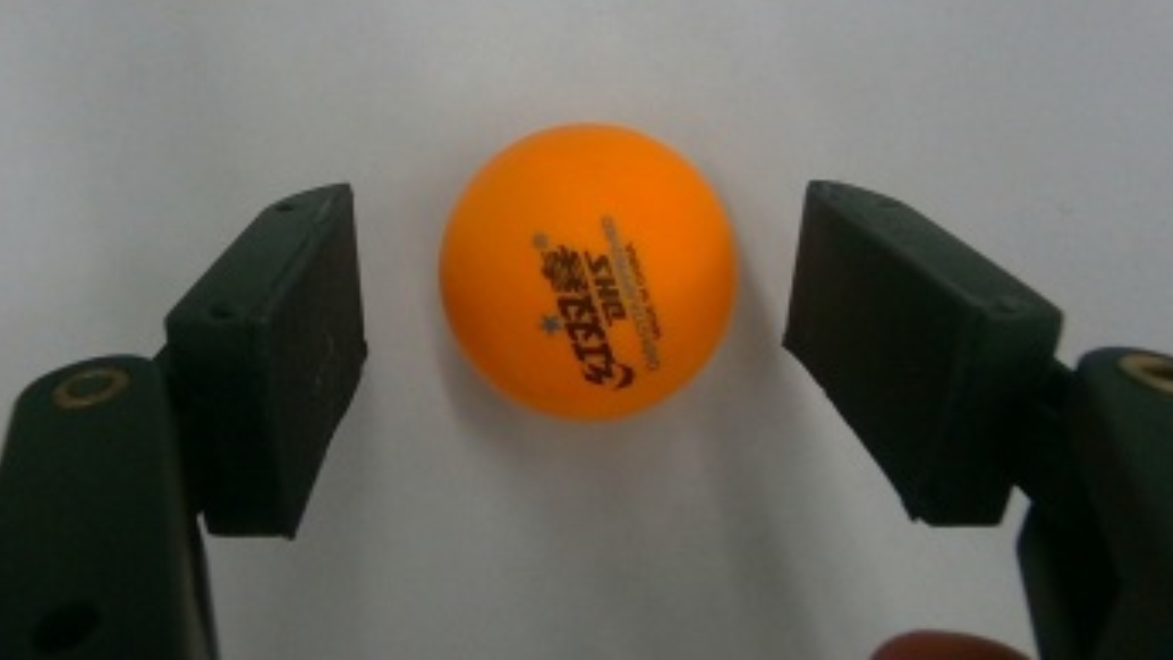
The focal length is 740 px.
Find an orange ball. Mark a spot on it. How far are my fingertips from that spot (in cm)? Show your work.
Where the fingertips would meet: pixel (583, 308), depth ≈ 11.2 cm
Orange ball: pixel (589, 260), depth ≈ 8.3 cm
Forward = object depth - fingertip depth = 8.3 - 11.2 = -2.9 cm
Right of the fingertips ≈ -0.2 cm
Down from the fingertips ≈ -0.8 cm
Total distance = √(forward² + right² + down²) = √((-2.9)² + (-0.2)² + (-0.8)²) = 3.0 cm
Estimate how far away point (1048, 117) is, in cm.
12.4
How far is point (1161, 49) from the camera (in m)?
0.13
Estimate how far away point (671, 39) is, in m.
0.13
